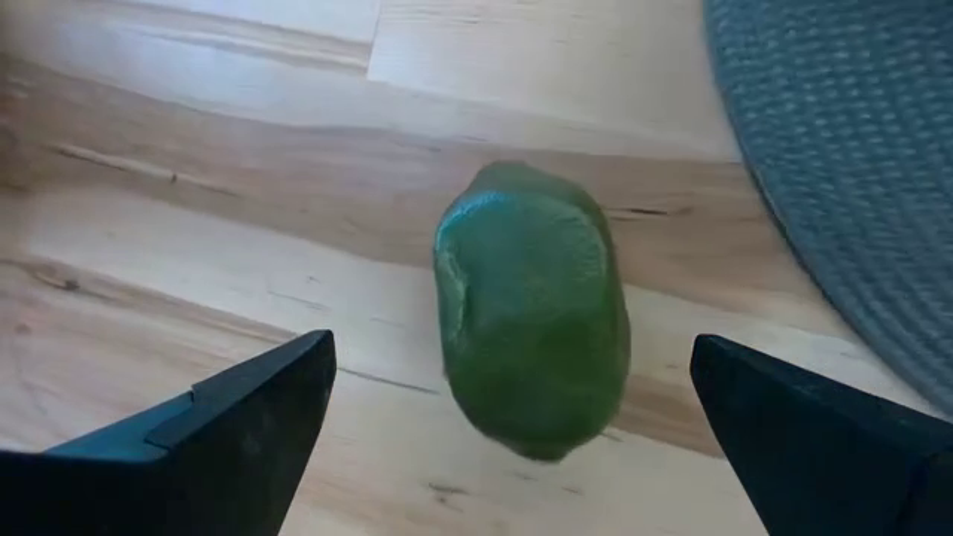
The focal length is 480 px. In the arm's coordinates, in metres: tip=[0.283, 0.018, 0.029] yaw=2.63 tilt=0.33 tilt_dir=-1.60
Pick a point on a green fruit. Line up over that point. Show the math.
Green fruit: at (533, 319)
Where the gripper would land: (524, 355)
Offset right in the image ≈ 0.002 m
Offset up in the image ≈ 0.008 m
Image right, in the arm's axes = (cos(yaw), sin(yaw)) = (cos(2.63), sin(2.63)) = (-0.872, 0.490)
Image up, in the arm's axes = (-sin(yaw), cos(yaw)) = (-0.490, -0.872)
Move = offset right * image right + offset up * image up = 0.002 * (-0.872, 0.490) + 0.008 * (-0.490, -0.872) = (-0.006, -0.006) m
Goal = tip + move = (0.283, 0.018) + (-0.006, -0.006) = (0.277, 0.012) m
Distance to move = sqrt((-0.006)^2 + (-0.006)^2) = 0.008 m
Lined up to begin with (within 0.02 m)? 0.008 < 0.02, so yes
